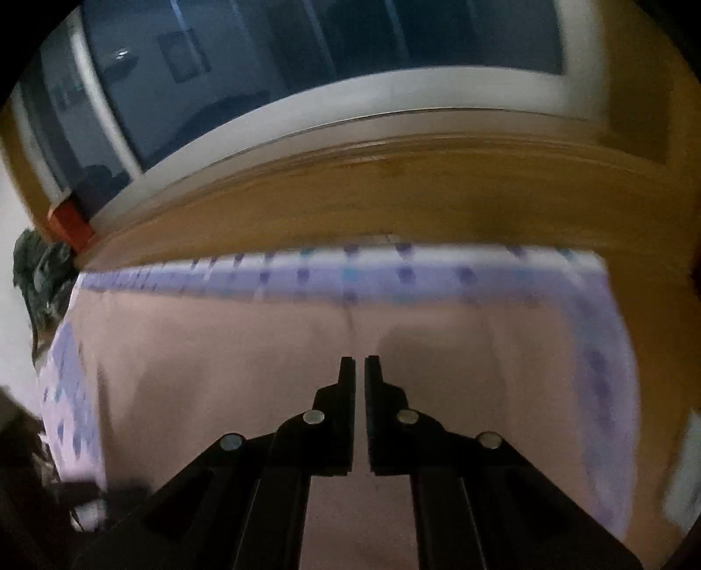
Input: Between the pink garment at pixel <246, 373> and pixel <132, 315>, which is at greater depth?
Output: Pixel <132, 315>.
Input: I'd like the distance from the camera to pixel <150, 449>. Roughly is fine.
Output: 141 mm.
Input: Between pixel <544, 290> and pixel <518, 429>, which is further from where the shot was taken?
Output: Pixel <544, 290>.
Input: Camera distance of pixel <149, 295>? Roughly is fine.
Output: 277 mm.
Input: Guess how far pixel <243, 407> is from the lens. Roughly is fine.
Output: 152 mm.
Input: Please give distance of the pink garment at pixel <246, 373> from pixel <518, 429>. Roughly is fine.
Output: 170 mm.
